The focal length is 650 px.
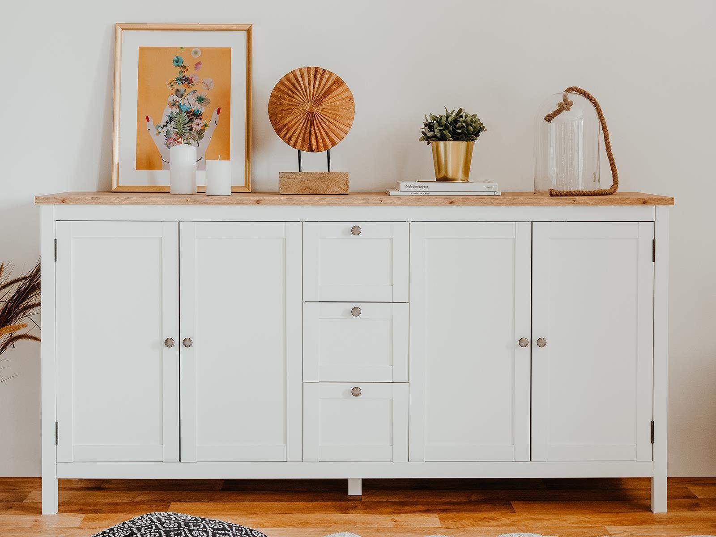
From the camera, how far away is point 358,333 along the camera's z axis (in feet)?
6.46

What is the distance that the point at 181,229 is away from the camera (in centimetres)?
194

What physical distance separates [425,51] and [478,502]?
5.03ft

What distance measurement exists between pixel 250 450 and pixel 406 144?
1.16m

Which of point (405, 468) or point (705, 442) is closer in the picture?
point (405, 468)

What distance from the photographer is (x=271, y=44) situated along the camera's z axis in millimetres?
2264

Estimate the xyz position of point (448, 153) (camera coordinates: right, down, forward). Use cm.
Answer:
(29, -37, 210)

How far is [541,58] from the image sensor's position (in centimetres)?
228

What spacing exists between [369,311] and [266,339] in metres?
0.33

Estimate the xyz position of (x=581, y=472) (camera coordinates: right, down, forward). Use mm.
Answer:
(689, 629, 2002)

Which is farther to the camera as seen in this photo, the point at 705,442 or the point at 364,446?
the point at 705,442

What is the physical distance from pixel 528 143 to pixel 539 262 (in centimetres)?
56

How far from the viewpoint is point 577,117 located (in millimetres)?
2188

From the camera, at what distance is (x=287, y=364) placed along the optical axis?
1970 mm

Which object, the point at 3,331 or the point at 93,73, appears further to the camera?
the point at 93,73

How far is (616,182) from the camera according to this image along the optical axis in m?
2.06

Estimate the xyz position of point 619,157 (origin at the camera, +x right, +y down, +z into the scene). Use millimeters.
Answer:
(931, -394, 2309)

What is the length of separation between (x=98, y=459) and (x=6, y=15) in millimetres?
1540

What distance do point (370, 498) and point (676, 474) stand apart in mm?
1142

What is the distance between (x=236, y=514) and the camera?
2.00m

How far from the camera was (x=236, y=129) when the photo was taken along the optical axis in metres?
2.26
